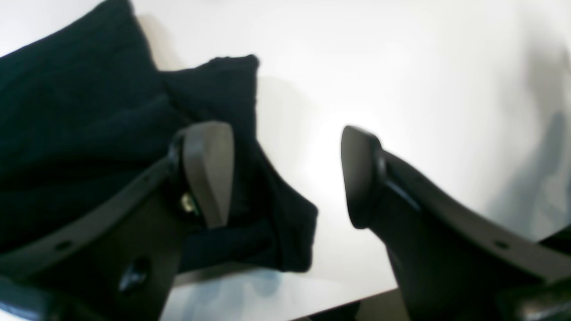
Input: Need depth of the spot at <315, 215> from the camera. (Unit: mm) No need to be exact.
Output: Its depth is about 185 mm.
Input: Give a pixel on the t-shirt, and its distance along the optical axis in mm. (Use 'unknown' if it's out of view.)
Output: <66, 111>, 153 mm
